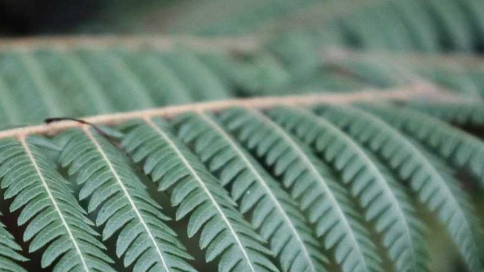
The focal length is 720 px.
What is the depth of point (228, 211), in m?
0.170
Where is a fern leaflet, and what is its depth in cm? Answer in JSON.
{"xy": [219, 239], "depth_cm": 16.5}
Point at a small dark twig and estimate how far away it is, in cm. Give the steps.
Position in the image: (95, 128)
Opposite edges: (47, 118), (134, 160)
Apparent span = √((134 − 47)² + (160 − 118)²) = 97 px
Actual span ≈ 2.6 cm
Depth = focal length × actual span / apparent span = 720 × 2.6 / 97 = 19.3 cm
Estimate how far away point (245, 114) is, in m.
0.208
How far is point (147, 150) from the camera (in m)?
0.185
